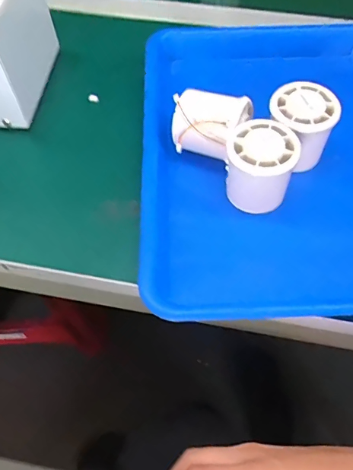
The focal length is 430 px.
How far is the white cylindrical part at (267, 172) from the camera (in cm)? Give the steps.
Endpoints: (262, 118), (262, 214)
Real span ≈ 8.0 cm
Apparent span = 214 - 118 = 96 px
Depth = focal length × real span / apparent span = 430 × 8.0 / 96 = 35.8 cm
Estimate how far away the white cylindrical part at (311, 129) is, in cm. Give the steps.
Endpoints: (304, 81), (304, 172)
Real span ≈ 8.2 cm
Apparent span = 172 - 81 = 91 px
Depth = focal length × real span / apparent span = 430 × 8.2 / 91 = 38.7 cm
